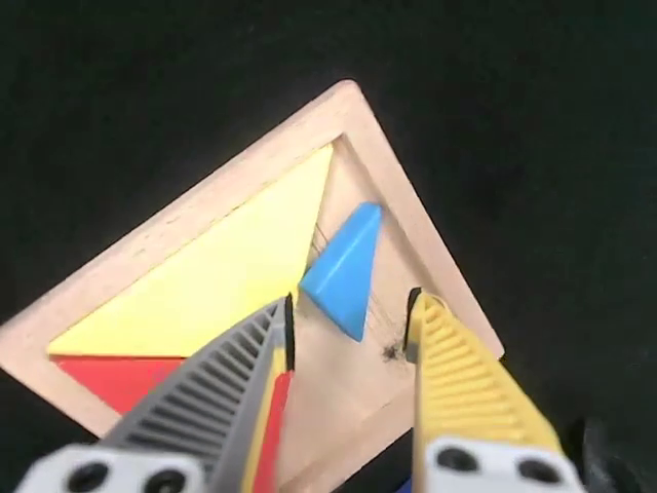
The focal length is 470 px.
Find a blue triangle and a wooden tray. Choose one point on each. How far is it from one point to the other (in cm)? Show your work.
Blue triangle: at (336, 282), depth ≈ 14.8 cm
Wooden tray: at (350, 405), depth ≈ 17.8 cm
Offset across the image ≈ 5.0 cm
Depth offset = 17.8 - 14.8 = 3.0 cm
Straight-line distance = √(offset across the image² + depth offset²) = √(5.0² + 3.0²) = 5.8 cm
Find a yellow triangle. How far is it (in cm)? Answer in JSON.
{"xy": [247, 261], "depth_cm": 14.5}
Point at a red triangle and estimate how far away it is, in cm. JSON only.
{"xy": [121, 380], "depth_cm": 14.5}
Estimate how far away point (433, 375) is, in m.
0.098
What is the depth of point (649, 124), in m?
0.181
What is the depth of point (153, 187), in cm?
13.3
